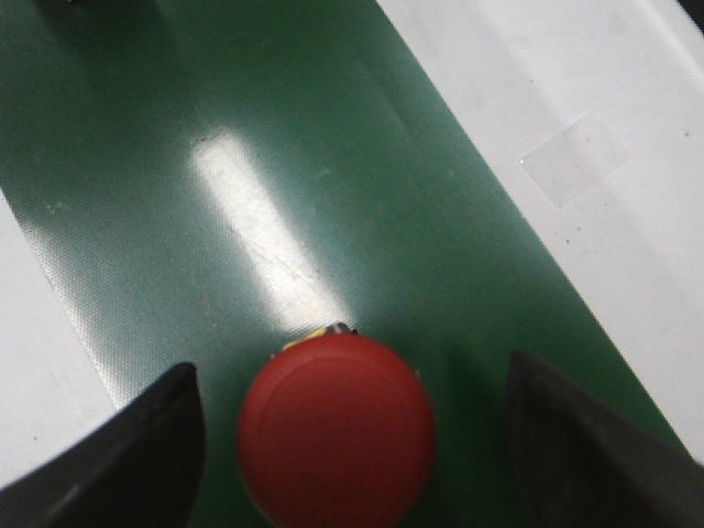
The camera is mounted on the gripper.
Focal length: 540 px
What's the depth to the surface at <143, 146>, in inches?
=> 7.6 inches.
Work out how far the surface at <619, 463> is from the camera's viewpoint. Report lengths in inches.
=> 2.9 inches.
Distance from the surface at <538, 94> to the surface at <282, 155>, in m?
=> 0.152 meters.
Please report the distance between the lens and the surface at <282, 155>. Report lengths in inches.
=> 7.6 inches.
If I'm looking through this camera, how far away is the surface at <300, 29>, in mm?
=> 203 millimeters.
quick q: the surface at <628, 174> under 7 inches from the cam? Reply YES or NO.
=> NO.
